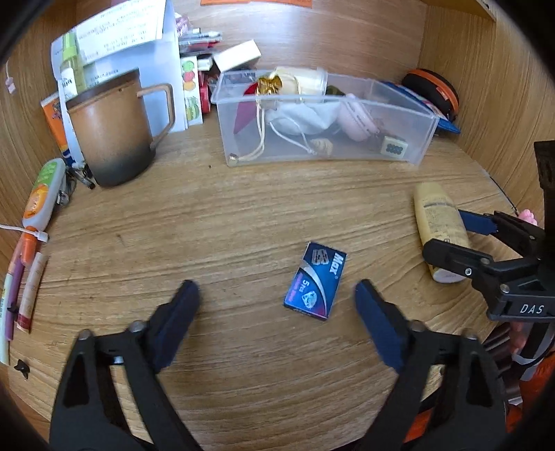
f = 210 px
Question: how far away is the point at (94, 228) from the camera in this shot
Answer: about 14.8 cm

Question: Need depth of the point at (133, 131) from the camera.
Answer: about 16.3 cm

Question: Which would the camera see as farther away: the point at (343, 348) or the bottle seen at (441, 215)?
Answer: the bottle seen at (441, 215)

Question: I'd like the distance from the camera to the brown mug.
Answer: about 14.3 cm

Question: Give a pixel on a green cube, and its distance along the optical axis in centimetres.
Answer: I don't see a green cube.

